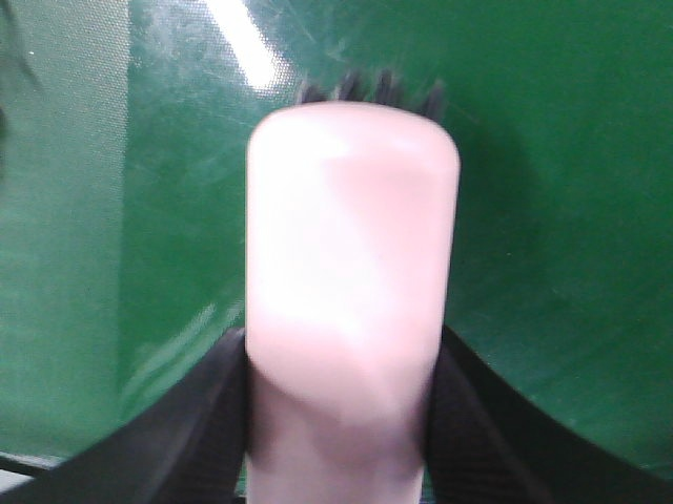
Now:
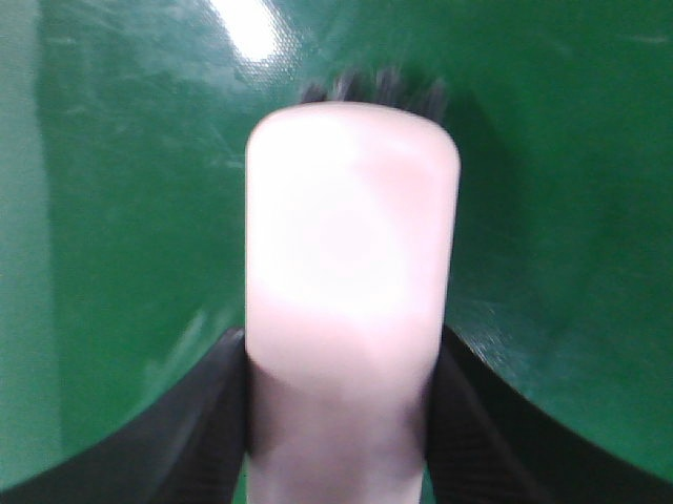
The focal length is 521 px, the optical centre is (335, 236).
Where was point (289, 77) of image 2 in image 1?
out of view
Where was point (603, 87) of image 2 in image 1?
out of view
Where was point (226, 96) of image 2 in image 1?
out of view
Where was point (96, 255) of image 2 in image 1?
[164, 114]
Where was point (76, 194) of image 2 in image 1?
[151, 55]
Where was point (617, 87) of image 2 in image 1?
out of view
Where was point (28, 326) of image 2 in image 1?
[97, 188]
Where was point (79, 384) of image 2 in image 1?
[138, 247]
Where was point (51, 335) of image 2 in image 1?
[117, 196]
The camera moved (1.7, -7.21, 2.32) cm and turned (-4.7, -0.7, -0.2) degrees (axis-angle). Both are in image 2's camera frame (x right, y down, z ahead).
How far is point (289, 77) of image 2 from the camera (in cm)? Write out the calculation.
In image 1: out of view, so can't triangulate
Depth by eye ~ 14.9 cm
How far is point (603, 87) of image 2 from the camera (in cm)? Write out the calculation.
In image 1: out of view, so can't triangulate
Depth by eye ~ 14.2 cm
